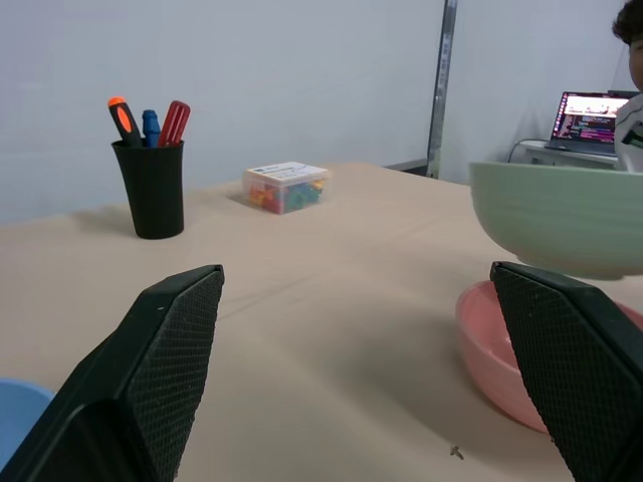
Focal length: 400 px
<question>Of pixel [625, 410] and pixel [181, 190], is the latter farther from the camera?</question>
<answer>Yep</answer>
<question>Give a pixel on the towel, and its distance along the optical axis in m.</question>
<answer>Not in the image</answer>
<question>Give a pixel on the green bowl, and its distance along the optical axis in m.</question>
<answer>[557, 215], 0.218m</answer>
